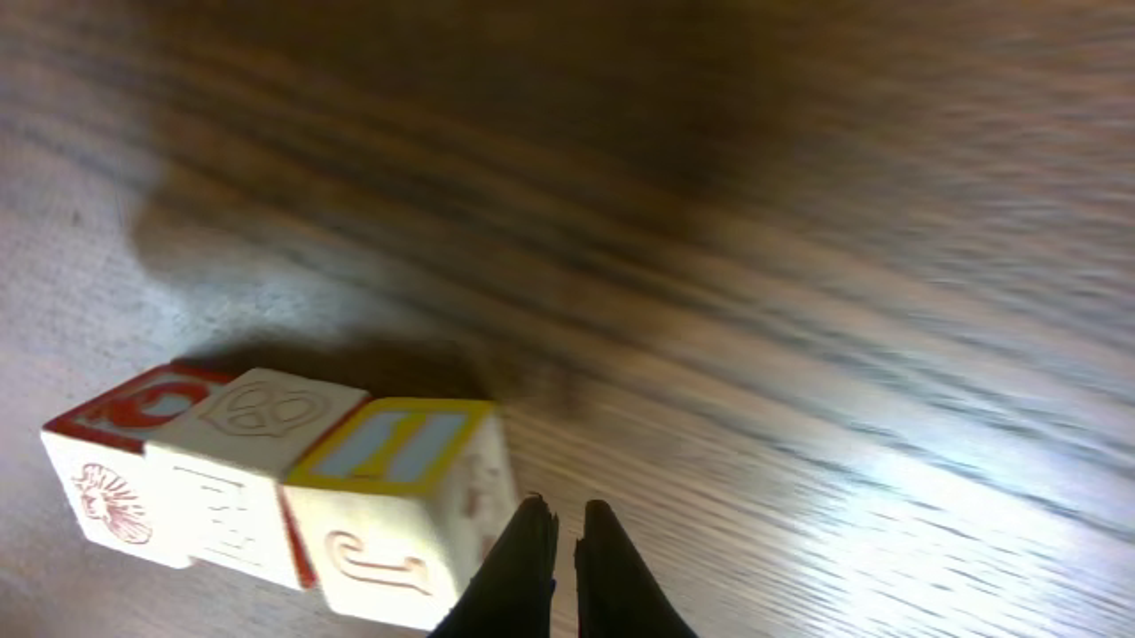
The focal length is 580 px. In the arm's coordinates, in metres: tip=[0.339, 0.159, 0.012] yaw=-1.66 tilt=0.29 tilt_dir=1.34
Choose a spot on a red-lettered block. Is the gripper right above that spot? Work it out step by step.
Red-lettered block: at (96, 436)
Going straight down, the gripper lands at: (593, 453)
Error right in the image ≈ -0.097 m
Error up in the image ≈ 0.002 m
Image right, in the arm's axes = (cos(yaw), sin(yaw)) = (cos(-1.66), sin(-1.66)) = (-0.089, -0.996)
Image up, in the arm's axes = (-sin(yaw), cos(yaw)) = (0.996, -0.089)
Move = error right × image right + error up × image up = -0.097 × (-0.089, -0.996) + 0.002 × (0.996, -0.089) = (0.011, 0.096) m
Target = tip + move = (0.339, 0.159) + (0.011, 0.096) = (0.350, 0.255) m
Length of the move = √(0.011² + 0.096²) = 0.097 m
Lined up (within 0.02 m)? 0.097 ≥ 0.02, so no
